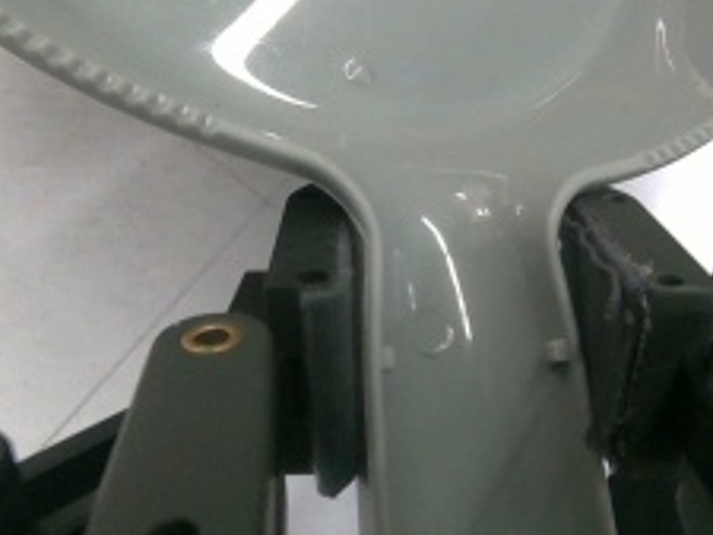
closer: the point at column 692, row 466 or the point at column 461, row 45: The point at column 692, row 466.
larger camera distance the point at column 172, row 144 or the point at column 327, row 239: The point at column 172, row 144.
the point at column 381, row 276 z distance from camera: 9.4 cm.
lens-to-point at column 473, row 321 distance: 9.4 cm.
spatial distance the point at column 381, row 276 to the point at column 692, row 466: 4.6 cm.
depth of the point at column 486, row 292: 9.5 cm.
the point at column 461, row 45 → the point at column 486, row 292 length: 6.2 cm.
